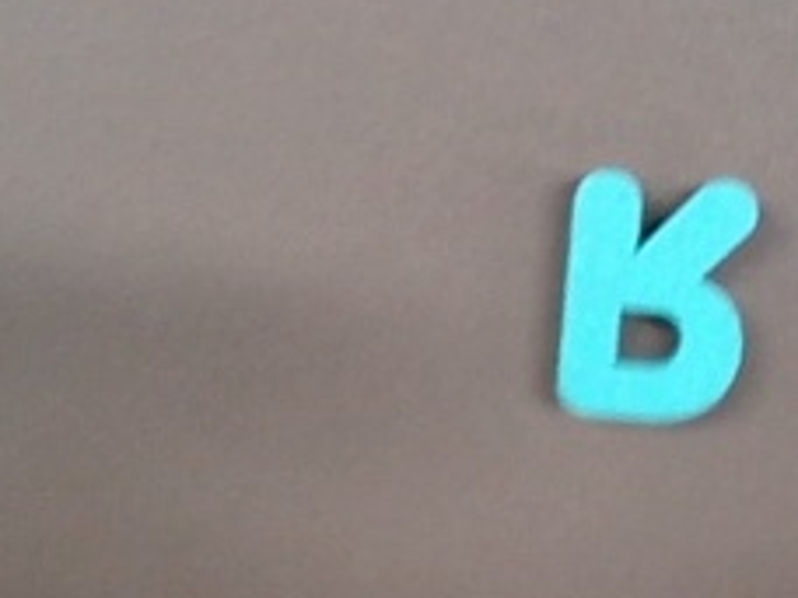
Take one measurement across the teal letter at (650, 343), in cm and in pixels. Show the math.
Actual span ~ 2.8 cm
Endpoints: (643, 420), (663, 222)
Span in the image = sqrt((663 - 643)**2 + (420 - 222)**2) = 199 px
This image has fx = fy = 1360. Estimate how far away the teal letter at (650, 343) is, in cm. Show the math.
Depth = focal length * actual span / span in the image = 1360 * 2.8 / 199 = 19.1 cm
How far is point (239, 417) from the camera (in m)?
0.20
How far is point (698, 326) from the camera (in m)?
0.19
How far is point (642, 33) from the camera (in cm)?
19.0
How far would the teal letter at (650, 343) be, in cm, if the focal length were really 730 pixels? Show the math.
Depth = focal length * actual span / span in the image = 730 * 2.8 / 199 = 10.3 cm
